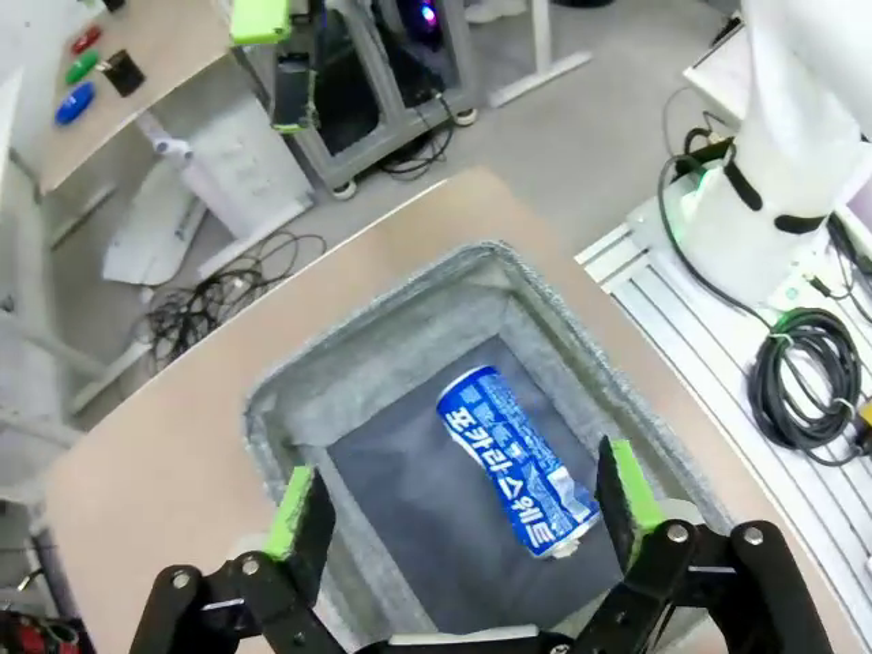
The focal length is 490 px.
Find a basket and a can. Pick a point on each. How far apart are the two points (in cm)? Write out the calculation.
Basket: at (397, 307), depth: about 34.4 cm
Can: at (517, 468), depth: about 30.1 cm
Offset in the image plane: about 12.9 cm
Depth offset = 34.4 - 30.1 = 4.3 cm
Distance = sqrt(offset in the image plane^2 + depth offset^2) = sqrt(12.9^2 + 4.3^2) = 13.6 cm
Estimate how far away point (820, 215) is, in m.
0.34
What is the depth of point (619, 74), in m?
1.55
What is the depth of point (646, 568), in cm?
8.4
